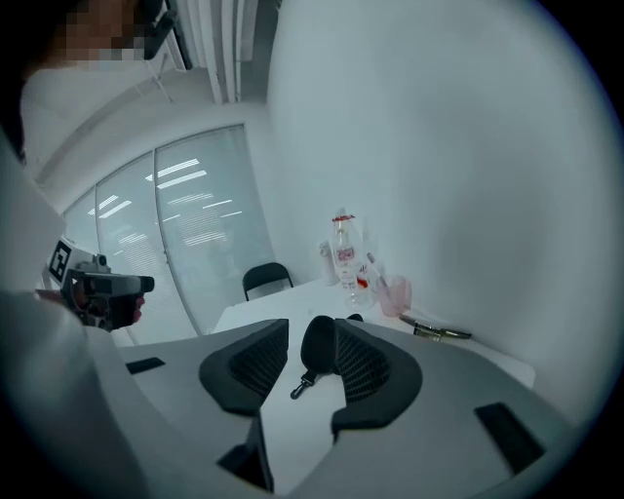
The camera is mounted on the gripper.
Please compute the straight-line distance between the spot at pixel (223, 246) and the spot at pixel (231, 303). Give it in centimeters.
Answer: around 61.6 centimetres
Need depth of the spot at pixel (389, 301) from the camera. Give it in centimeters.
Answer: around 35.7 centimetres
I wonder if the spot at pixel (239, 281) is further away from the camera than the spot at pixel (309, 257). (Y/N)
Answer: Y
How far apart, point to point, are the spot at pixel (315, 180) and the spot at pixel (349, 137) (centimeters)?
Answer: around 33.2 centimetres
Would you say the spot at pixel (349, 137) lies more than 20 centimetres from where the camera is? (Y/N)
Answer: Y
